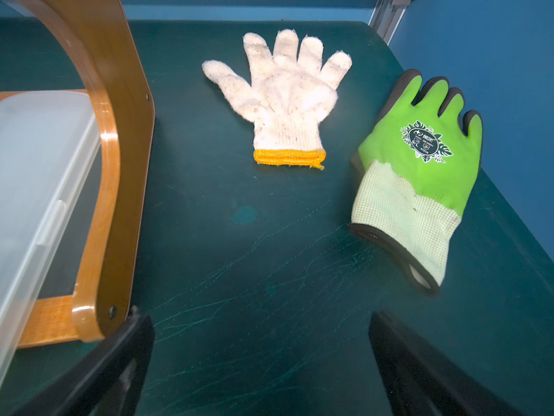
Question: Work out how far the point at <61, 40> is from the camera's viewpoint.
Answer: approximately 0.097 meters

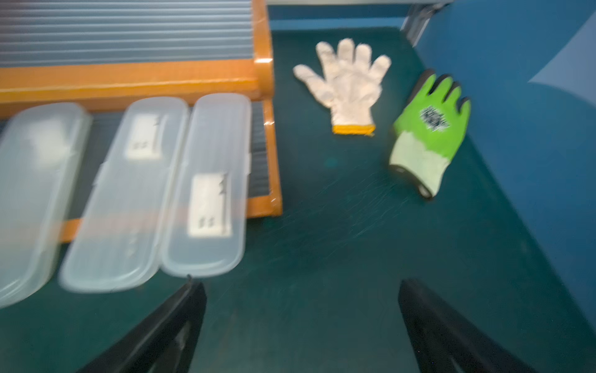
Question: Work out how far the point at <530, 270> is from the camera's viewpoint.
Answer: approximately 0.260 meters

